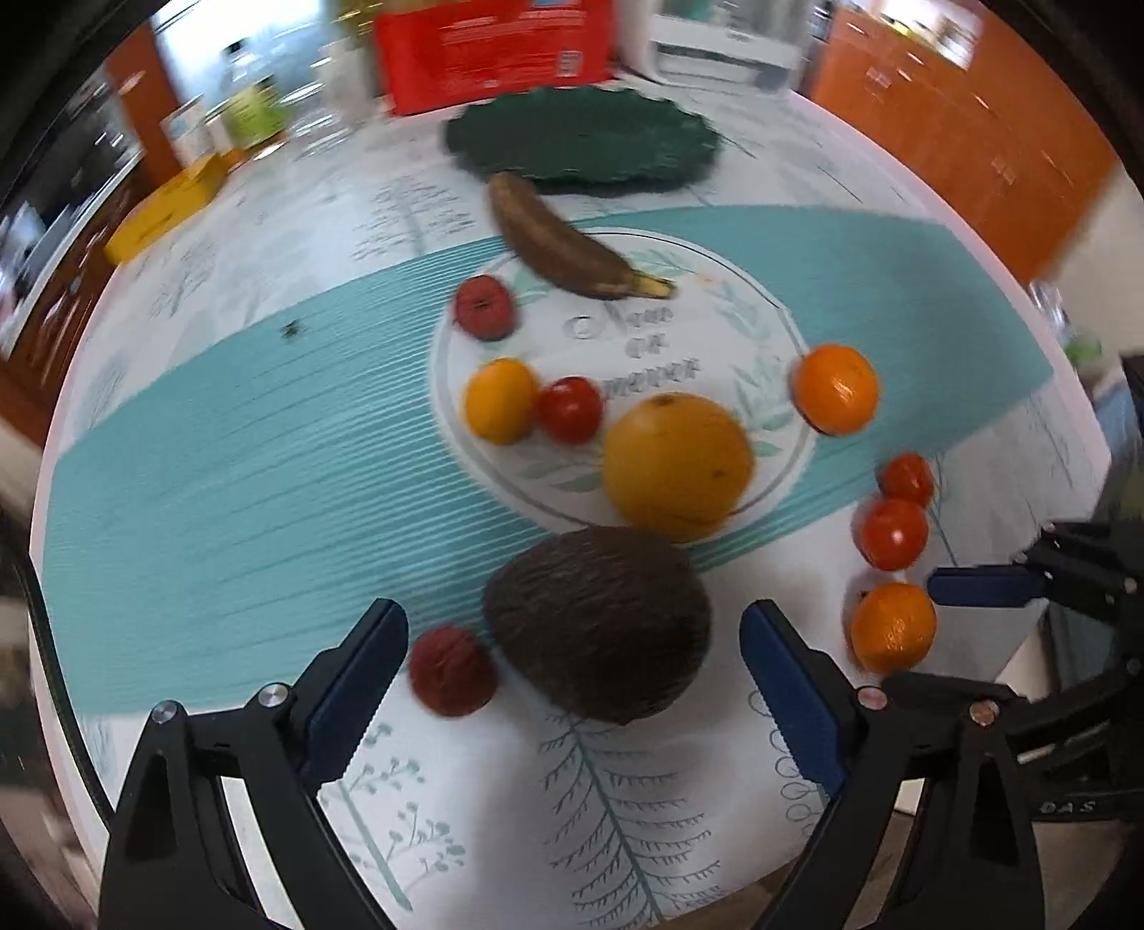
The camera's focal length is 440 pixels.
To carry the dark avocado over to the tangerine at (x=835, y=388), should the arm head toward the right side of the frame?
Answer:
yes
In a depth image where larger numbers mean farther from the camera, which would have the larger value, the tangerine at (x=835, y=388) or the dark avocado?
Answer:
the tangerine
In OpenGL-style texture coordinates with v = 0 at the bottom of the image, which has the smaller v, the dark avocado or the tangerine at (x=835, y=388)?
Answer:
the dark avocado
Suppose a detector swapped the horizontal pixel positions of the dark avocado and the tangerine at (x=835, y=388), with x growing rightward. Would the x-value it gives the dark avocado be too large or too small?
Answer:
too large
